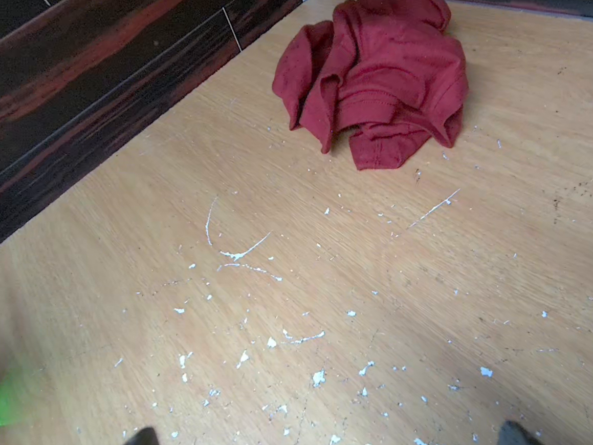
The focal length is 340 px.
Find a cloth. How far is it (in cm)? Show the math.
Pixel: (371, 69)
Opposite edges: (289, 114), (462, 49)
Size in pixels = √((462 − 289)² + (114 − 49)²) = 185 px
Physical size ≈ 19.0 cm
Distance = focal length × physical size / size in pixels = 340 × 19.0 / 185 = 34.9 cm
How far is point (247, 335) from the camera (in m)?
0.29
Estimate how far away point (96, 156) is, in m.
0.56
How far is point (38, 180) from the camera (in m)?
0.52
